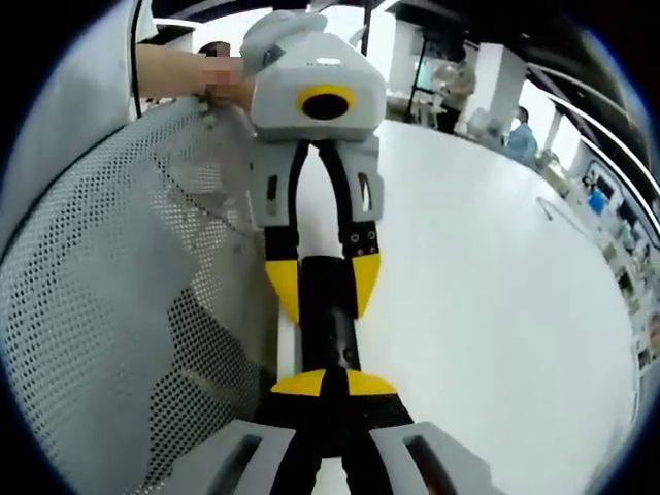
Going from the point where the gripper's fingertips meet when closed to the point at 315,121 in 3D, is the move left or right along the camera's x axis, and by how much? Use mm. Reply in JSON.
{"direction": "left", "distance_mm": 20}

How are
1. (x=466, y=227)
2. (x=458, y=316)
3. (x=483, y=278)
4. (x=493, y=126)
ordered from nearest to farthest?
(x=458, y=316) < (x=483, y=278) < (x=466, y=227) < (x=493, y=126)

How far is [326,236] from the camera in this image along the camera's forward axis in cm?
21.6

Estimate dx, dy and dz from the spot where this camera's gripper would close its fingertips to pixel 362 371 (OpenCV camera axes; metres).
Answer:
(0.010, 0.019, 0.011)

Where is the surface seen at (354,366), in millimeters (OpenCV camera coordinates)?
(14, 64, 128)

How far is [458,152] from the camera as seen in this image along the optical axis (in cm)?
48.8

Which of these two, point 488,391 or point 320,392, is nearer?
point 320,392

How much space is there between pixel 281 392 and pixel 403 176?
1.129 ft

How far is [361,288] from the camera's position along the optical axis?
0.148 meters

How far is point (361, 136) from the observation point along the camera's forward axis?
11.9cm

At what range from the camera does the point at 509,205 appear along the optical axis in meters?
0.327

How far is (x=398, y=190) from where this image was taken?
0.292 metres

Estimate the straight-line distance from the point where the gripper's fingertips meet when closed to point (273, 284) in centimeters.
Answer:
6.6

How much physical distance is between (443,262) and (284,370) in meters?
0.185

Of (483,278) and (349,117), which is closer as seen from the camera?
(349,117)

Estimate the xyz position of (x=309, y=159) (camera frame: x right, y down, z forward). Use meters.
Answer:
(-0.036, -0.177, 0.330)

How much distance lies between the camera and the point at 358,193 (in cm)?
13.6

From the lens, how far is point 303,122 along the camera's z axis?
9.6 cm

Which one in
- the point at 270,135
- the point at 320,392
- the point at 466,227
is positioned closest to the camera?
the point at 320,392

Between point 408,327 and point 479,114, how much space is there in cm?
325.6

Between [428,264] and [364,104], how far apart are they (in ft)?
0.543

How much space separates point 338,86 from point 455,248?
0.710ft

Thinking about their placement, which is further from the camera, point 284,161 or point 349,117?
point 284,161

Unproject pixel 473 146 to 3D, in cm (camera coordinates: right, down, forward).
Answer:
(52.5, -44.0, 59.1)

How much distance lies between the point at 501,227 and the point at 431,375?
27.9 centimetres

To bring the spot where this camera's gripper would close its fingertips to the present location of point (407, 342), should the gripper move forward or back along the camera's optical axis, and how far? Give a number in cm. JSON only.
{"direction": "forward", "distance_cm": 2.7}

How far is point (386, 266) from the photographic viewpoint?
20.0 centimetres
